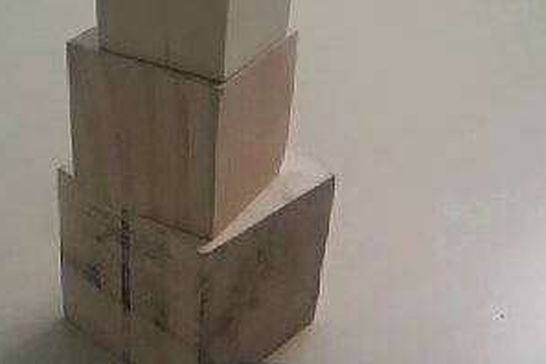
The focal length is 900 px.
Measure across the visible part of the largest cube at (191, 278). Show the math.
True size ~ 10.9 cm
Edges: (65, 288), (320, 269)
Apparent size = sqrt((320 - 65)**2 + (288 - 269)**2) = 256 px
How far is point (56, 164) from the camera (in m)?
0.51
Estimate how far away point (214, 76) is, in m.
0.29
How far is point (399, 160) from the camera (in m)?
0.53
